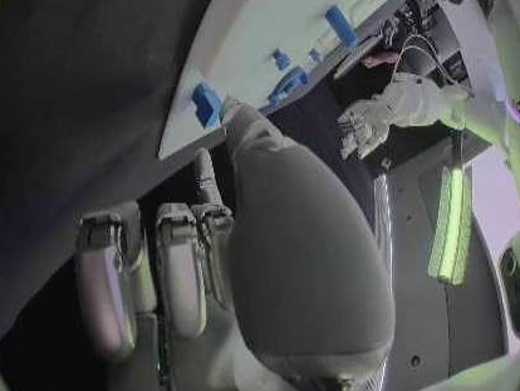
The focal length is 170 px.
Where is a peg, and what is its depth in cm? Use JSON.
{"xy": [204, 101], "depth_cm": 12.2}
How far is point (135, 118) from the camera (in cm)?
10.6
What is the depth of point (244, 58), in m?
0.12
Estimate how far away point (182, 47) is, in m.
0.09
